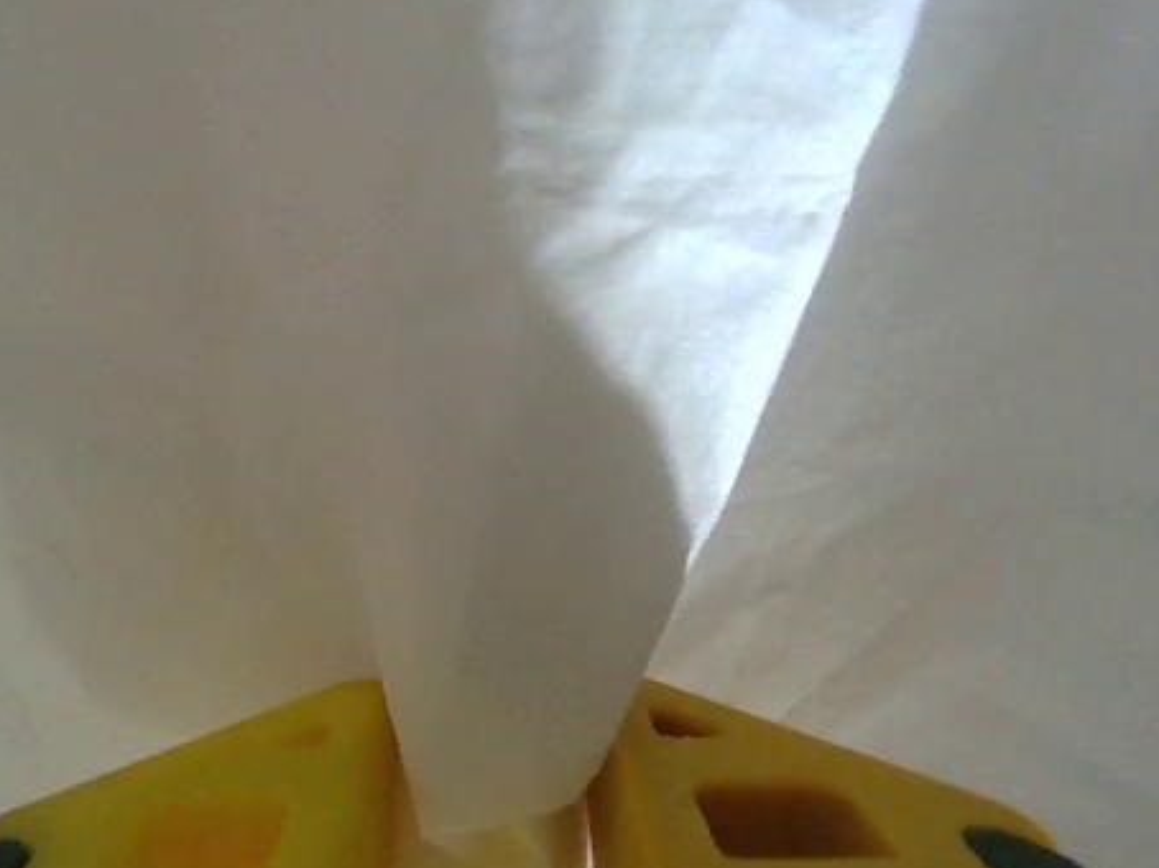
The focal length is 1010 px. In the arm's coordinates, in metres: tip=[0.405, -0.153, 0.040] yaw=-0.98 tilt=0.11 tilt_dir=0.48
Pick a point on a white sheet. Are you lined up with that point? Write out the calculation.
White sheet: pixel (1116, 532)
Where the gripper would land: (489, 736)
Offset right in the picture: about 0.064 m
Offset up in the picture: about 0.013 m
Picture right, in the arm's axes = (cos(yaw), sin(yaw)) = (cos(-0.98), sin(-0.98)) = (0.557, -0.830)
Picture up, in the arm's axes = (-sin(yaw), cos(yaw)) = (0.830, 0.557)
Move = offset right * picture right + offset up * picture up = 0.064 * (0.557, -0.830) + 0.013 * (0.830, 0.557) = (0.046, -0.046) m
New position = tip + move = (0.405, -0.153) + (0.046, -0.046) = (0.451, -0.199) m
Distance to move = sqrt(0.046^2 + (-0.046)^2) = 0.065 m
Lined up (within 0.02 m)? 0.065 >= 0.02, so no
